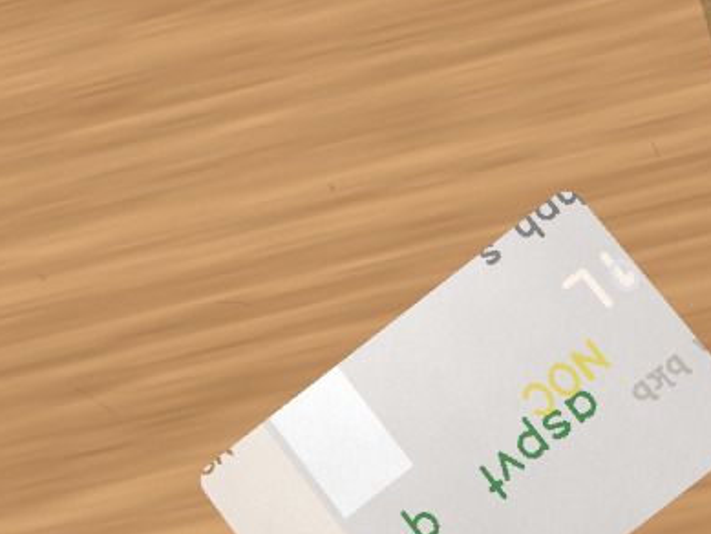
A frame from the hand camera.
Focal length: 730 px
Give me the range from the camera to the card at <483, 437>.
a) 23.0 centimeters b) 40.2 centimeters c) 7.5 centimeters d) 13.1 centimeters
d) 13.1 centimeters
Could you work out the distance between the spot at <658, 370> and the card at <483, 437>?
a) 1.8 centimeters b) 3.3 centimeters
b) 3.3 centimeters
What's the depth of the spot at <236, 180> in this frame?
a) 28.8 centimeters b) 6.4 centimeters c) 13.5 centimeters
c) 13.5 centimeters
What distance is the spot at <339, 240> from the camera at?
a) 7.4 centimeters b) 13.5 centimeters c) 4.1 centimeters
b) 13.5 centimeters
